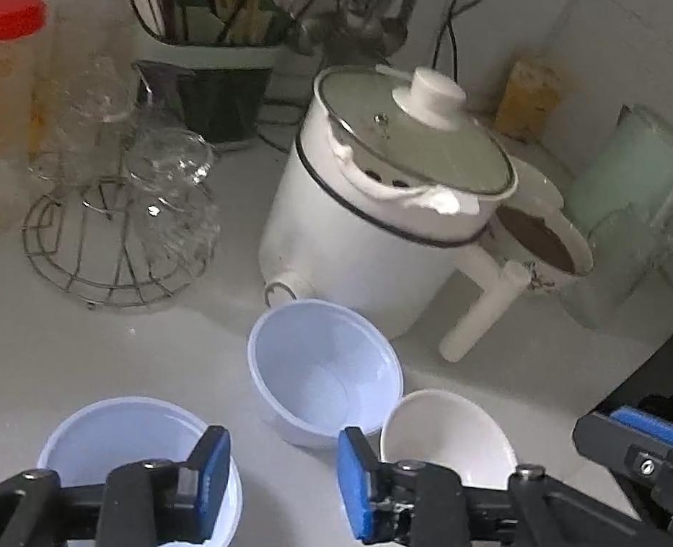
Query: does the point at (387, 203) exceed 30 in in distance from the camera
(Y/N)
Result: N
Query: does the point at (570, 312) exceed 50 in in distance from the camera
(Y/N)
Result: N
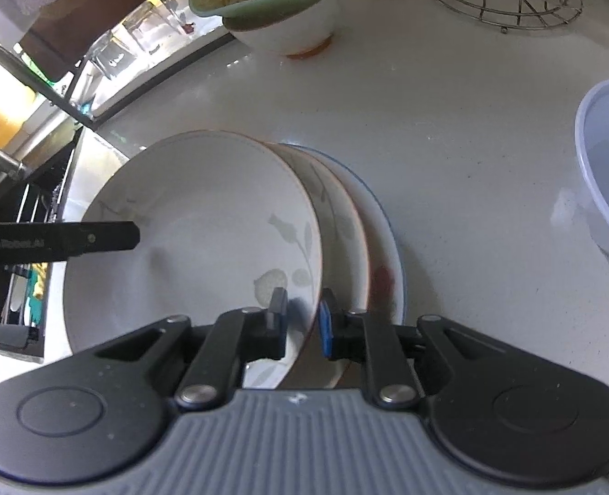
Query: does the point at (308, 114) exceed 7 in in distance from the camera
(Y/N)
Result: Y
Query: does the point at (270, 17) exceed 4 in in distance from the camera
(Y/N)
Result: Y
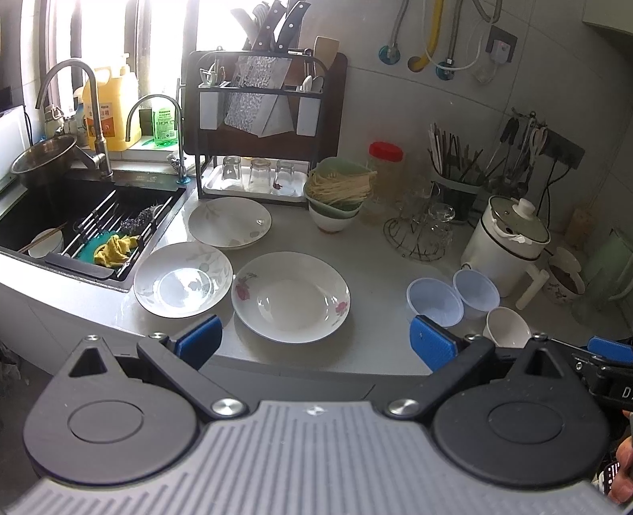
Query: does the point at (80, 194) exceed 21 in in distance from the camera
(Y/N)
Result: Y
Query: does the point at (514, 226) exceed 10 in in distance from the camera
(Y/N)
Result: Y
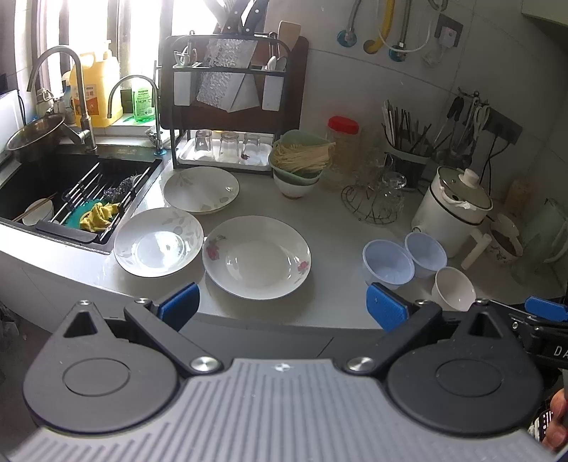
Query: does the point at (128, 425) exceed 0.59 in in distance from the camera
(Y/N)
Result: Y
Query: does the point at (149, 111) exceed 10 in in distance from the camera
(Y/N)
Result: Y
